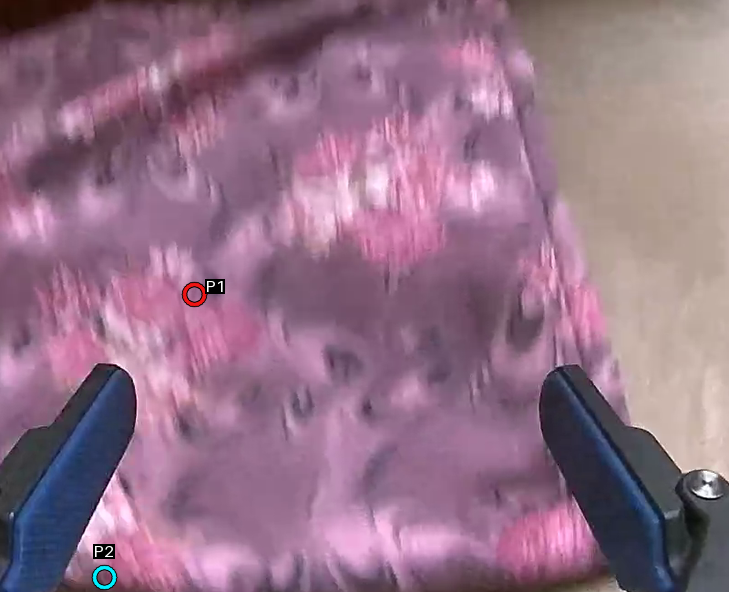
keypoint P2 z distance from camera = 4.8 in
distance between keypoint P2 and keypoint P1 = 3.6 in
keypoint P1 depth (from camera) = 6.7 in
